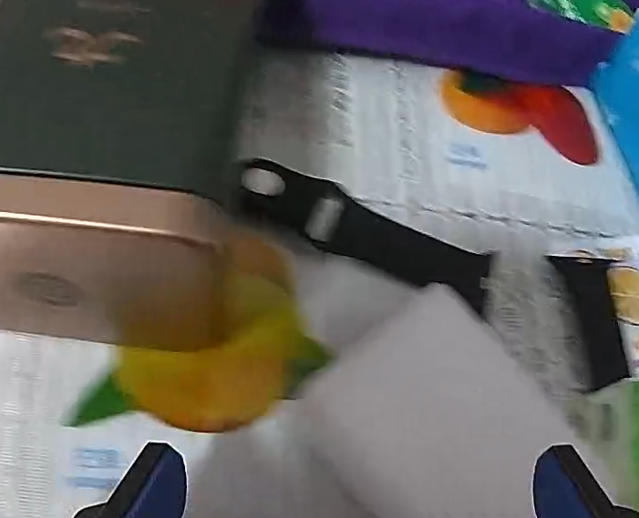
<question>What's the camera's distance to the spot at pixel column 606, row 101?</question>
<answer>Approx. 245 mm</answer>
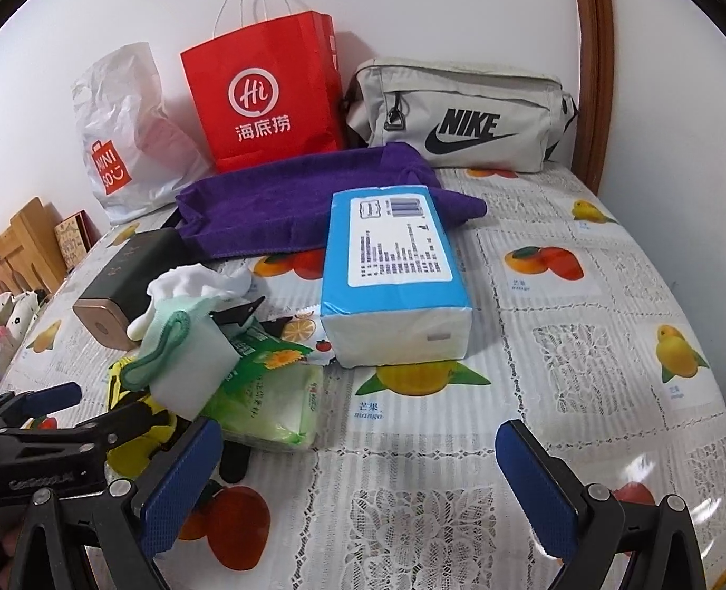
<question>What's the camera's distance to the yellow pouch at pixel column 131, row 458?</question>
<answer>Approx. 153 mm</answer>
